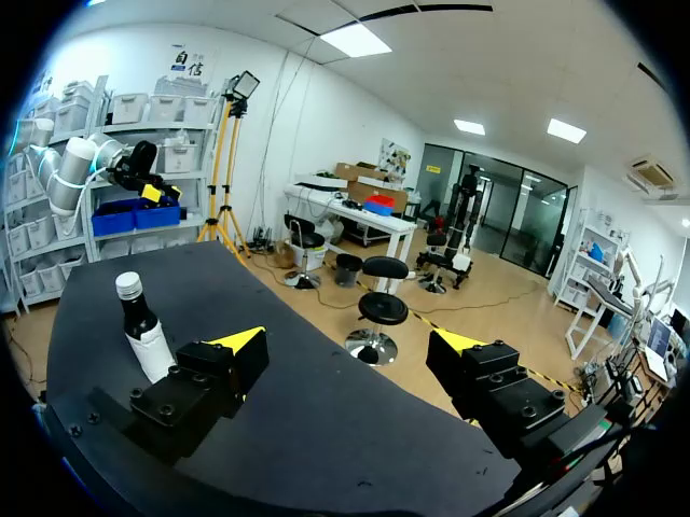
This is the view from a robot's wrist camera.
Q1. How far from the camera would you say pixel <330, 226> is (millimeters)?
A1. Approx. 2839 mm.

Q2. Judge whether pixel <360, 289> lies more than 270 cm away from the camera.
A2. No.

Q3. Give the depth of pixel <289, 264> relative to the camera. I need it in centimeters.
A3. Approx. 229.2 cm.

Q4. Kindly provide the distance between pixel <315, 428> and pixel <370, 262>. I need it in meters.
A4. Approx. 1.195 m.

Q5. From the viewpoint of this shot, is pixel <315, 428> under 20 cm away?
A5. No.

